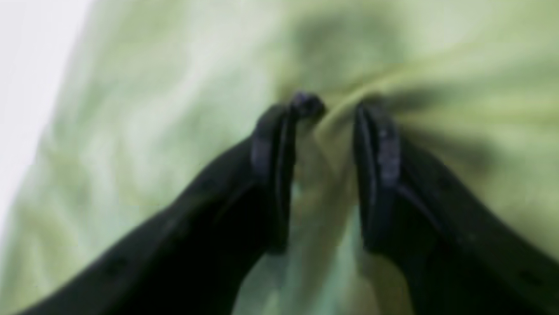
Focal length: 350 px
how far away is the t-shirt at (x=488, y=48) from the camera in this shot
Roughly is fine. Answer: about 9 cm
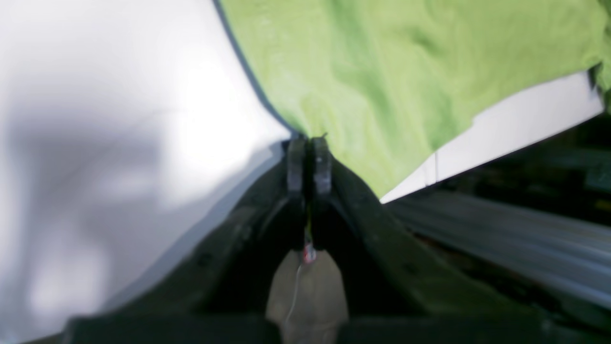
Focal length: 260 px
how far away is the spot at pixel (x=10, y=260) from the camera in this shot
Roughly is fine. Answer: about 9 cm
